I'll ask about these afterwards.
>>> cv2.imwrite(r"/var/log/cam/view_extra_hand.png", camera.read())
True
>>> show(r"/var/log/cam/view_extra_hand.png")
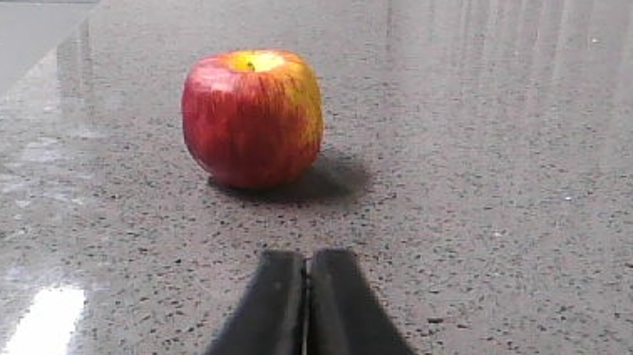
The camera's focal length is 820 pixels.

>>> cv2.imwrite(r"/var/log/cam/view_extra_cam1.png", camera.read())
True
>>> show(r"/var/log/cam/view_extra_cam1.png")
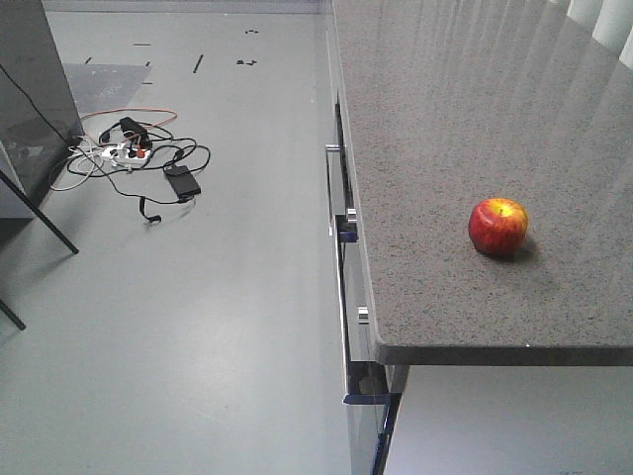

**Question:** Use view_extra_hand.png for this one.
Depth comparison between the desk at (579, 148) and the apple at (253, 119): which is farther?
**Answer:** The desk

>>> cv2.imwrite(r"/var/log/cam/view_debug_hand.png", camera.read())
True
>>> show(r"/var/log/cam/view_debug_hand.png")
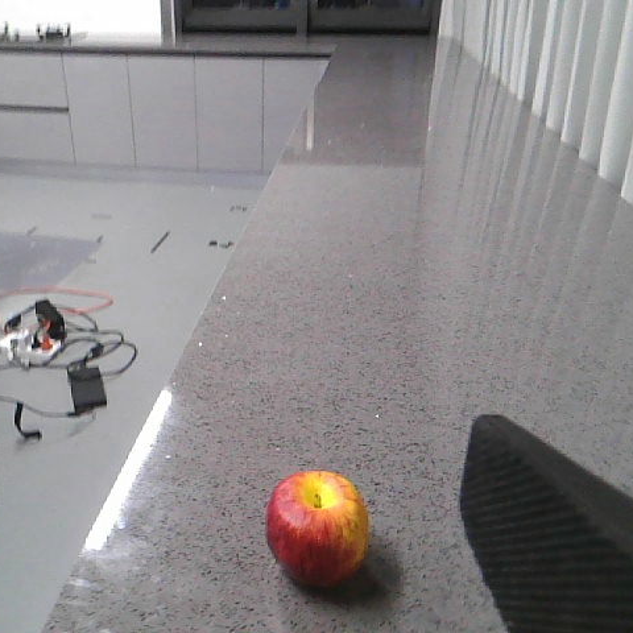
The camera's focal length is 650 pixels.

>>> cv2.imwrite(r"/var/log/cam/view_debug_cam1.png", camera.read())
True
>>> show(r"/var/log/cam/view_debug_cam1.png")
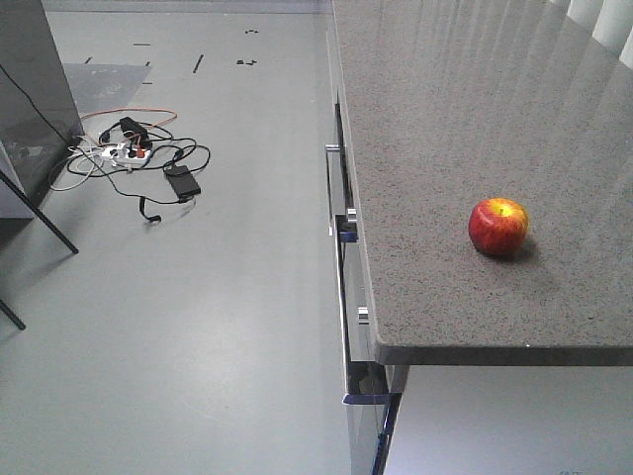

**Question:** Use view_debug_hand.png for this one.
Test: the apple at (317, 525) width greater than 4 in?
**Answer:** No

